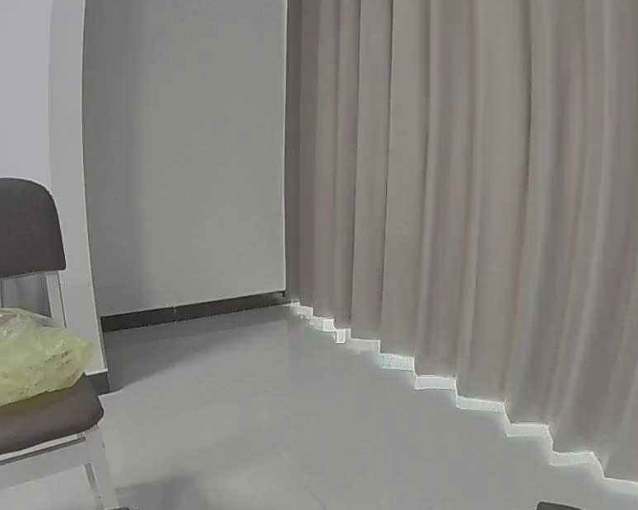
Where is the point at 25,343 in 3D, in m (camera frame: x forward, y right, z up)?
(0.585, -0.462, -0.129)

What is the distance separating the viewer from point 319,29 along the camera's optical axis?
211.6cm

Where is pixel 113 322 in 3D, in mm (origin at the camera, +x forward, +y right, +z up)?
(2150, -1108, -342)

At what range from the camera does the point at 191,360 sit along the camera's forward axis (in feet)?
6.001

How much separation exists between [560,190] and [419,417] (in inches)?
33.40

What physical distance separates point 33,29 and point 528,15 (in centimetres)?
183.4

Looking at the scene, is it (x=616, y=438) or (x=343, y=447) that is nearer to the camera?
(x=616, y=438)

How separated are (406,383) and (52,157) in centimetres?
153.2

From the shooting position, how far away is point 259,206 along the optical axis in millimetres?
2476

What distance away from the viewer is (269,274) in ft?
8.437

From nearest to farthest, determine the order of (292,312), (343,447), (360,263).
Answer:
(343,447) < (360,263) < (292,312)

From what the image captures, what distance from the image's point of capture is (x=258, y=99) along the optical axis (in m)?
2.389

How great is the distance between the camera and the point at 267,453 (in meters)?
1.161

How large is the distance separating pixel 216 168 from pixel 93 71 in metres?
0.815

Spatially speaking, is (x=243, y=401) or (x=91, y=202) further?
(x=91, y=202)

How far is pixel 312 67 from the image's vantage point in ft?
7.184

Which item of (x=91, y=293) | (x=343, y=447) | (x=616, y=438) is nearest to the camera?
(x=616, y=438)

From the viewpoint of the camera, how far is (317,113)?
215.9 centimetres

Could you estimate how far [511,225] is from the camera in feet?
4.212

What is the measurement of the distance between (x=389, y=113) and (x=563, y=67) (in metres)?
0.739

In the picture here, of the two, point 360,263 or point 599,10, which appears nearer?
point 599,10

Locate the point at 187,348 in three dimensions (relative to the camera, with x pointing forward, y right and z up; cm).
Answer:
(197.2, -63.5, -43.9)

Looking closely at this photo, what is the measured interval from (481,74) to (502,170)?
1.039 feet
